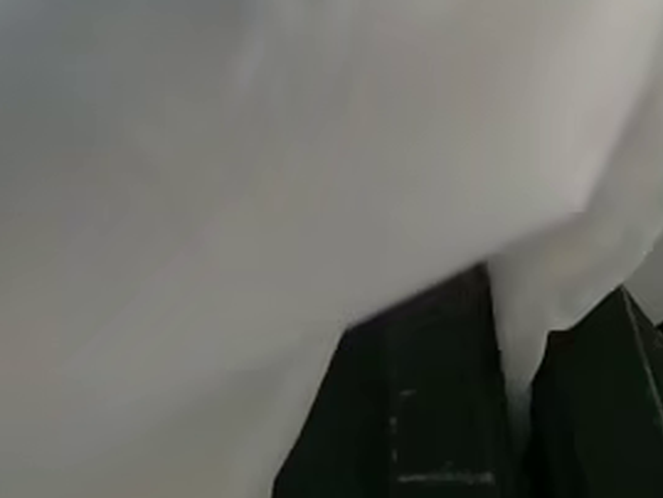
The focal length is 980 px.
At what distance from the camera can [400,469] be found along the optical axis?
0.204ft

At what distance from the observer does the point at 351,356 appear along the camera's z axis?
0.228 ft

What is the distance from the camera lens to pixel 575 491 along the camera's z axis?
6.2 centimetres

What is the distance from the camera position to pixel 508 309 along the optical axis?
7.1 centimetres

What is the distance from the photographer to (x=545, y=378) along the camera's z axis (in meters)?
0.068
